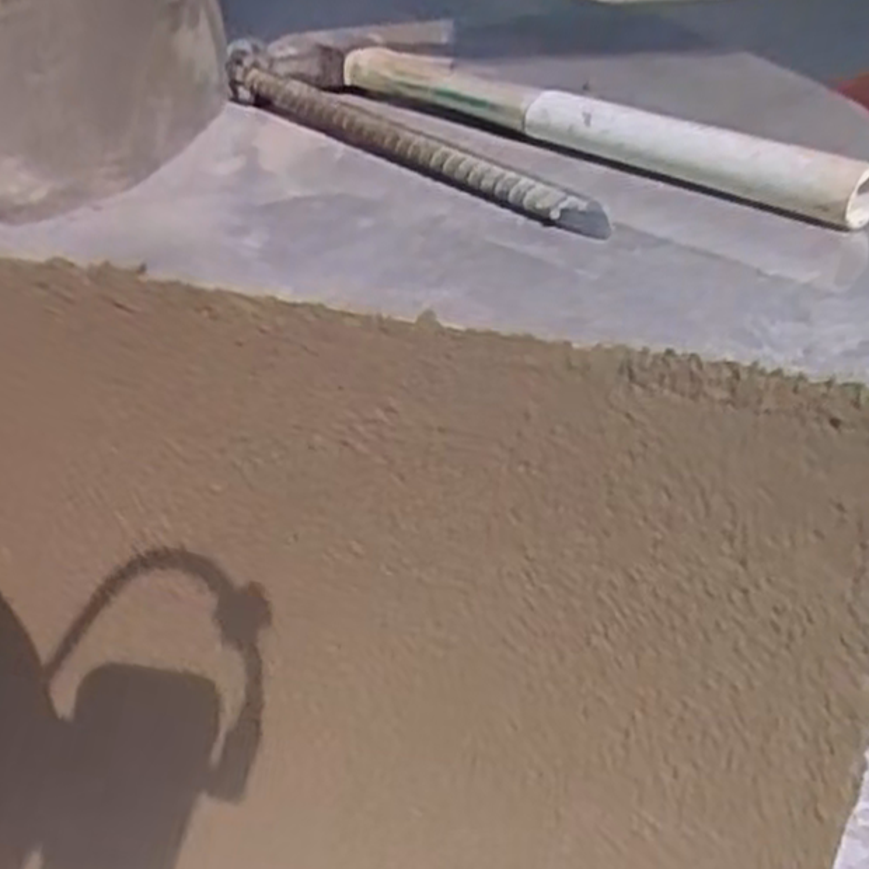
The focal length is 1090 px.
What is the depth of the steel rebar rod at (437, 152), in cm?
39.8
